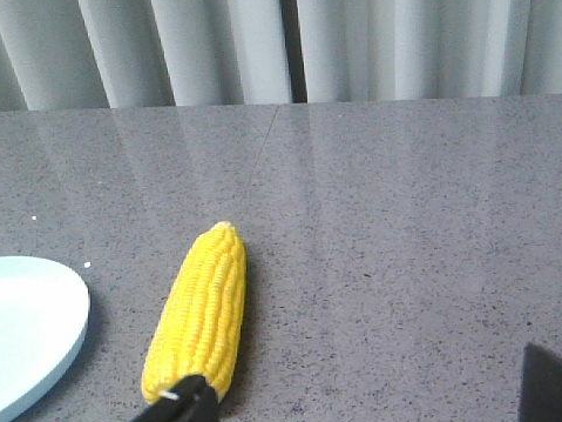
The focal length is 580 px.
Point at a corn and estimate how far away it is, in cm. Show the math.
Location: (196, 336)
Endpoints: (164, 305), (240, 326)
Apparent span = √((240 − 164)² + (326 − 305)²) = 79 px
Actual span ≈ 4.9 cm
Depth = focal length × actual span ÷ apparent span = 580 × 4.9 ÷ 79 = 36.0 cm
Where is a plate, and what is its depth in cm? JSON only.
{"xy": [40, 302], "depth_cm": 43.1}
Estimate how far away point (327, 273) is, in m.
0.456
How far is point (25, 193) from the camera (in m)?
0.581
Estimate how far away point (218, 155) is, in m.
0.631
